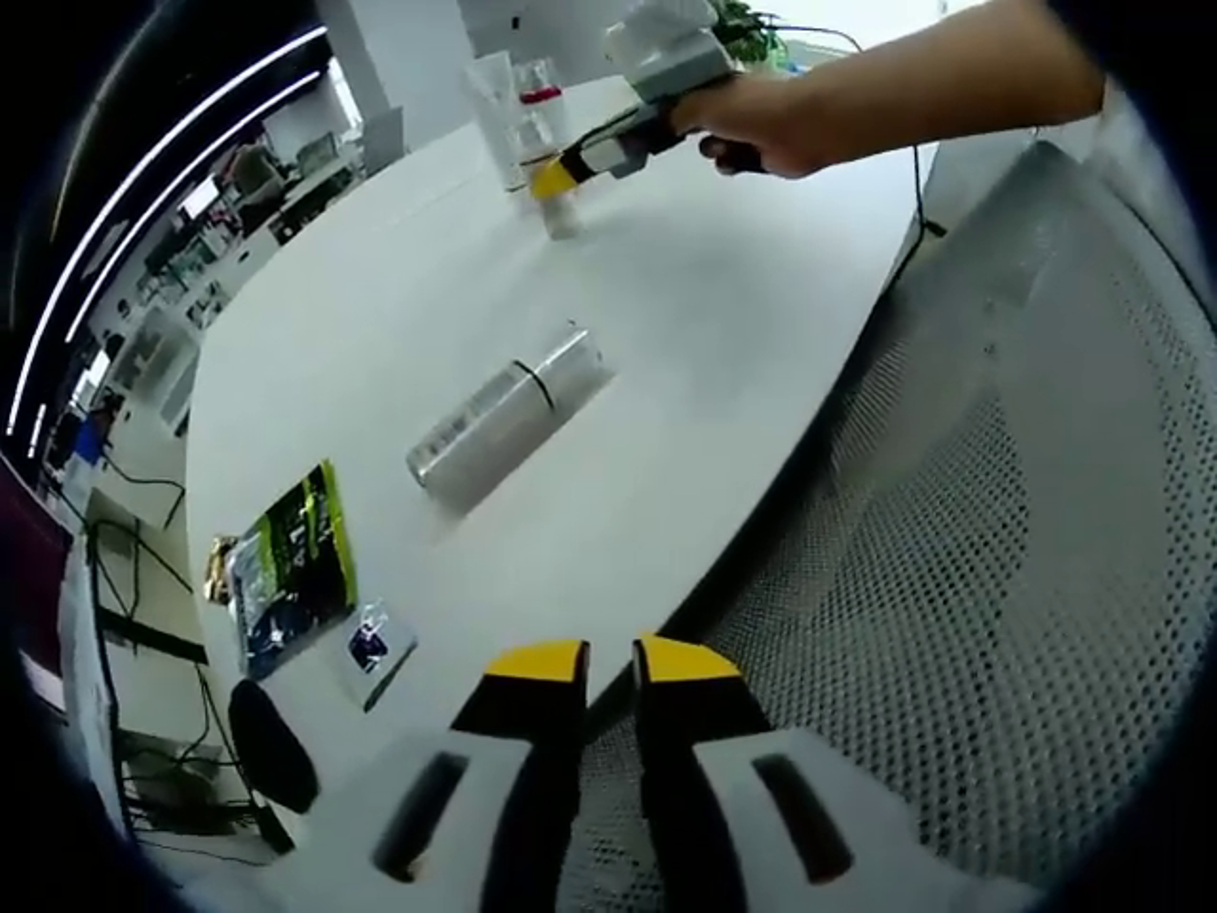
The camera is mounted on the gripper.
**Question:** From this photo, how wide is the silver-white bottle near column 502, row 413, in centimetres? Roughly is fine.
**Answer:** about 5 centimetres

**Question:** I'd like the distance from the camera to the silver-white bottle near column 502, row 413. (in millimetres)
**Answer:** about 200 millimetres

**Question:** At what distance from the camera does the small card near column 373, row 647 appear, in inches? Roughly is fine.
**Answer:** about 7 inches

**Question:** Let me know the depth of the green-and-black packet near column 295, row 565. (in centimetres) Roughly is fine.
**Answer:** about 20 centimetres

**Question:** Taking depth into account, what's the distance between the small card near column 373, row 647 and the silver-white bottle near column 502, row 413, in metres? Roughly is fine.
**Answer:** about 0.15 metres

